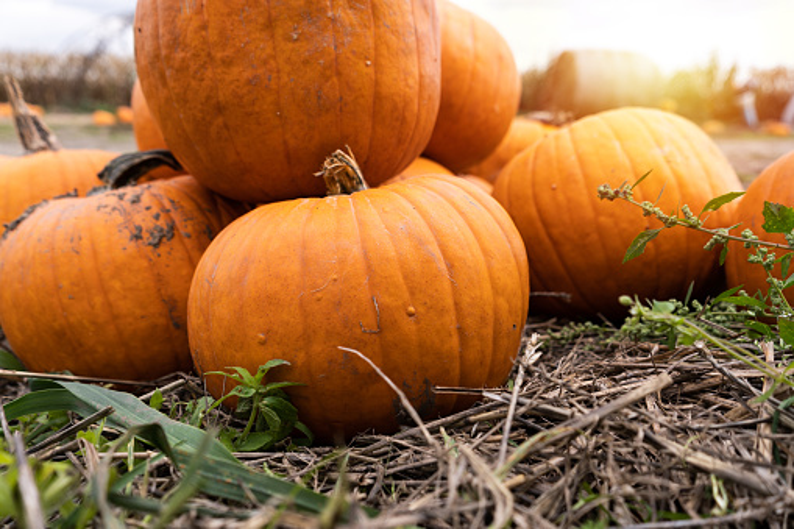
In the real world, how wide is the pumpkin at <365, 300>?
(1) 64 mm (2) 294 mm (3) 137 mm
2
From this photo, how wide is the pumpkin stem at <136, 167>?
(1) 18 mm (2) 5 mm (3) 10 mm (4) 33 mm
4
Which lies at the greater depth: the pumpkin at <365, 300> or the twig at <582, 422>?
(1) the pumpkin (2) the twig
1
